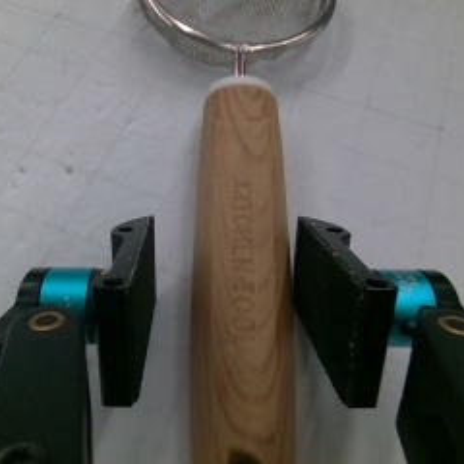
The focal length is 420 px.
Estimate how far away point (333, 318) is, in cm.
7.7
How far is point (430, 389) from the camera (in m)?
0.06
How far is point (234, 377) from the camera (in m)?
0.09
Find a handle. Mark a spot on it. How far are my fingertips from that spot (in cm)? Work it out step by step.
Where the fingertips would meet: at (223, 256), depth ≈ 11.2 cm
Handle: at (240, 290), depth ≈ 9.1 cm
Ahead = object depth − fingertip depth = 9.1 − 11.2 = -2.1 cm
Right of the fingertips ≈ 0.2 cm
Down from the fingertips ≈ 0.6 cm
Straight-line distance = √(ahead² + right² + down²) = √((-2.1)² + 0.2² + 0.6²) = 2.2 cm
